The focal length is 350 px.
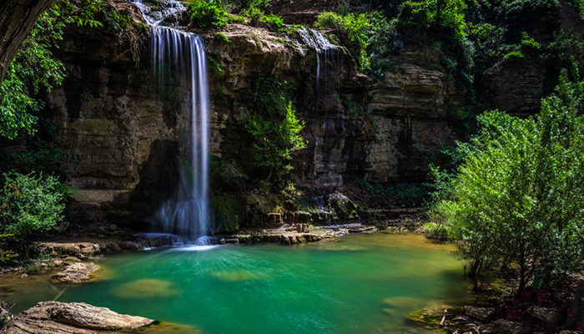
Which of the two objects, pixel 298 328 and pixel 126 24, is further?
pixel 126 24

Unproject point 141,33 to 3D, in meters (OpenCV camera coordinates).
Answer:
(-6.79, -6.00, 15.95)

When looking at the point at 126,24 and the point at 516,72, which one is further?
the point at 516,72

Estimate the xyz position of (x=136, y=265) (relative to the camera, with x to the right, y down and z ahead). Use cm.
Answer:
(-494, 311, 1123)

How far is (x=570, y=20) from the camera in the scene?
28062 mm

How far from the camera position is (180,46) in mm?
17281

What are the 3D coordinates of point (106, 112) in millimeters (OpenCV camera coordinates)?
(-8485, -2498, 16172)

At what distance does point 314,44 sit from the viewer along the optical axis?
21.7m

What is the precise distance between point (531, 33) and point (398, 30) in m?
11.2

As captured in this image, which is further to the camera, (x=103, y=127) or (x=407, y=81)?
(x=407, y=81)

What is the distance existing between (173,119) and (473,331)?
1580cm

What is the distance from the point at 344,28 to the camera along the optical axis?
24.7 meters

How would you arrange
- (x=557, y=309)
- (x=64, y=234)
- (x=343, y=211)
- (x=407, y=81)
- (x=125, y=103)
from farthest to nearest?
(x=407, y=81) → (x=343, y=211) → (x=125, y=103) → (x=64, y=234) → (x=557, y=309)

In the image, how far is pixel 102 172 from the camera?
16.0m

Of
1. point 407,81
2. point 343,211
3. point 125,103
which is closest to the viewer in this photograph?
point 125,103

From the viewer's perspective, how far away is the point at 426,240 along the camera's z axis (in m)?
16.5

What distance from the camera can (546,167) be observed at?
6.66 meters

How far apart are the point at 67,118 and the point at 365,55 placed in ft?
61.9

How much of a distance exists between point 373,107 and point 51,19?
2090 cm

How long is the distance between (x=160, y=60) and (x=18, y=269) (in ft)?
35.5

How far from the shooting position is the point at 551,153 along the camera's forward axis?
669 cm

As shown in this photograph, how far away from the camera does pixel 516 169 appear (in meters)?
7.02

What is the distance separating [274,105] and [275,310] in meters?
13.7
